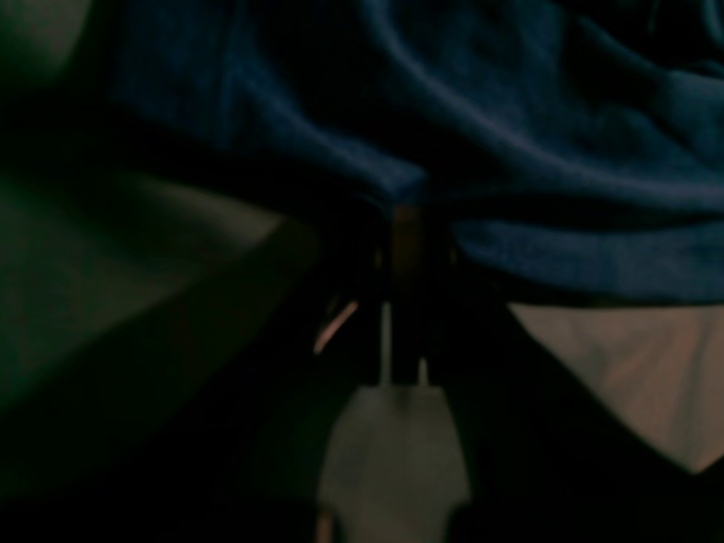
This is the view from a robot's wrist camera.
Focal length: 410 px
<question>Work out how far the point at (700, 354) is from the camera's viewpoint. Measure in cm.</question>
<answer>19.0 cm</answer>
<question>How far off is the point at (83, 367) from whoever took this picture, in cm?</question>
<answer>9.9 cm</answer>
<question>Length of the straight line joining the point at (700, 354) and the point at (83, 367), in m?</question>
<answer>0.253 m</answer>
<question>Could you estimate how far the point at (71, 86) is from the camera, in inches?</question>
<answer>3.8 in</answer>
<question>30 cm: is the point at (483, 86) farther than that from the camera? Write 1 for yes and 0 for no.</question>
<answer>0</answer>
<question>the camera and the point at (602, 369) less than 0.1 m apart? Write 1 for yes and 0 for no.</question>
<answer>0</answer>
